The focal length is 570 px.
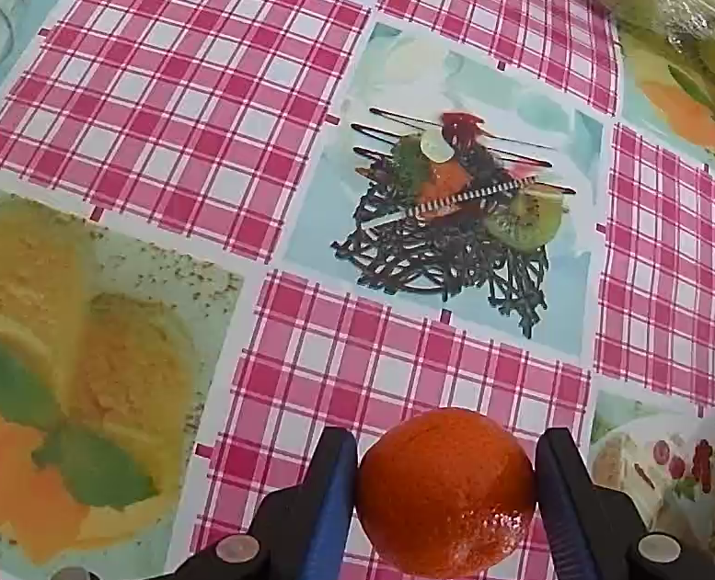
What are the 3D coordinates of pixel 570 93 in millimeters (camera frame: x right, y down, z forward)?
(97, -93, 238)

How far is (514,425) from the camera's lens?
0.186 meters

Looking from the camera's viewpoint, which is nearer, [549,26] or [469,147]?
[469,147]

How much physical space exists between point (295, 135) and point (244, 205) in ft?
0.110

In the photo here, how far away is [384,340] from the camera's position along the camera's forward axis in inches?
7.27

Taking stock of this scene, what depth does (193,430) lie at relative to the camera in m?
0.162

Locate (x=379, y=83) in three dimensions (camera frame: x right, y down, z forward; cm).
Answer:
(0.7, -8.2, 21.5)

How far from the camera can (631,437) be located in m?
0.195

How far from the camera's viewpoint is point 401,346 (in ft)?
0.608

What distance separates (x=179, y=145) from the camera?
18.8 cm

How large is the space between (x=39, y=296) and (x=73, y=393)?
0.033m

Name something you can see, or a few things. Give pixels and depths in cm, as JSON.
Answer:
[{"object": "orange mandarin", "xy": [447, 491], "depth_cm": 10.9}]

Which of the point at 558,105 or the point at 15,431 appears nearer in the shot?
the point at 15,431

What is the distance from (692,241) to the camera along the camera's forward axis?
0.232 metres

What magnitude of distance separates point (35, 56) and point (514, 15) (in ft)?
0.715

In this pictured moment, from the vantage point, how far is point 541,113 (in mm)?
230

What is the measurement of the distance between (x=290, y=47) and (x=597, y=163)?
0.142 metres
